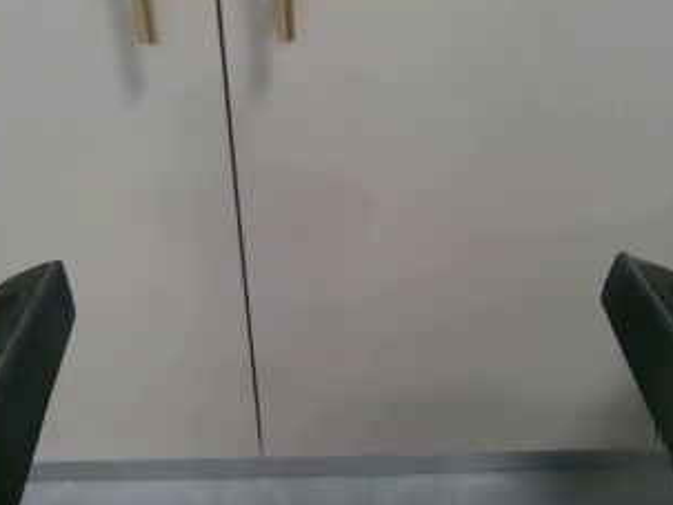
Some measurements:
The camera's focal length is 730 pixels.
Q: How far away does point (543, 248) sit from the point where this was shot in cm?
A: roughly 56 centimeters
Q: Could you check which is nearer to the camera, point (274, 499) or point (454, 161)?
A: point (454, 161)
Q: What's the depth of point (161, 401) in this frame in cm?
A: roughly 63 centimeters
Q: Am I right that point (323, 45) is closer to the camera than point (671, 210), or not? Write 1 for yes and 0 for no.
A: 1
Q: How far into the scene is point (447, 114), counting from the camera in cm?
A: roughly 48 centimeters
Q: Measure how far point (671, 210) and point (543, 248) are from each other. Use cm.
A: roughly 9 centimeters
